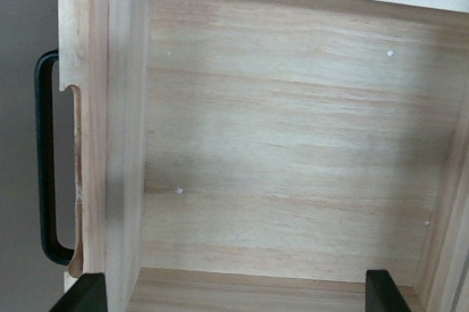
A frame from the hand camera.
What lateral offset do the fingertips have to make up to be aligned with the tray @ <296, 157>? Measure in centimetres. 4.0 centimetres to the right
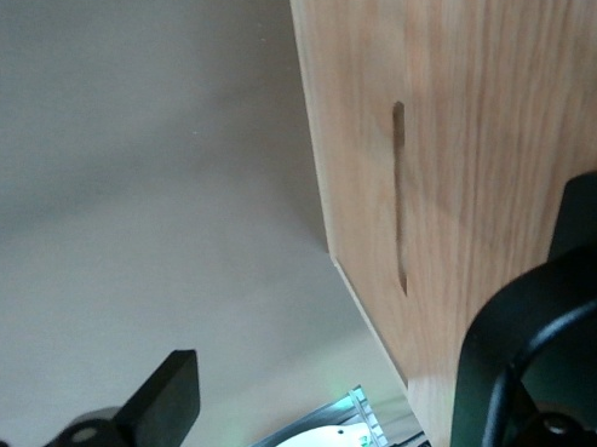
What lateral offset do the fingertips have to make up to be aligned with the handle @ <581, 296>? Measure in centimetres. 6.0 centimetres to the right
